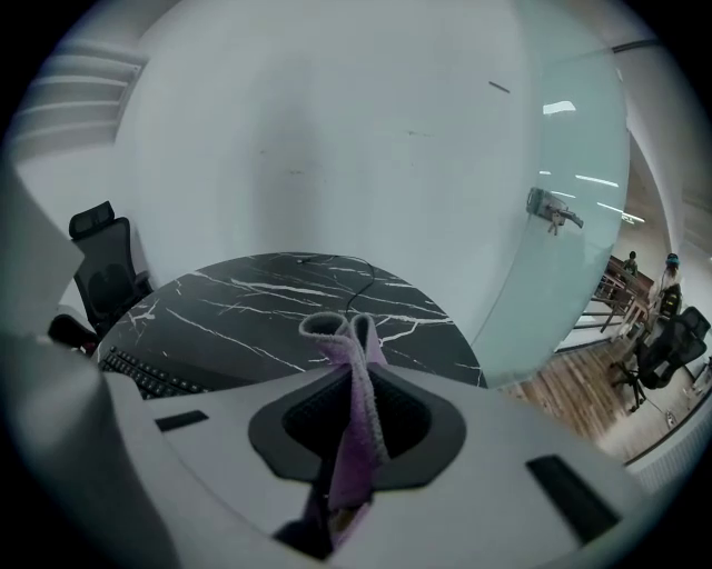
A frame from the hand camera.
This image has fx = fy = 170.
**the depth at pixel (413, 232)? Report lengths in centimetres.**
52.3 centimetres

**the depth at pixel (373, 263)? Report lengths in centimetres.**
58.4 centimetres

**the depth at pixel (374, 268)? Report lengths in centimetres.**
52.1 centimetres

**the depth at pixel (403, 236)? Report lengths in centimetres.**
53.1 centimetres

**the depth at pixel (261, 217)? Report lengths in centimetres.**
53.2 centimetres

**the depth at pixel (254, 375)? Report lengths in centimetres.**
18.9 centimetres

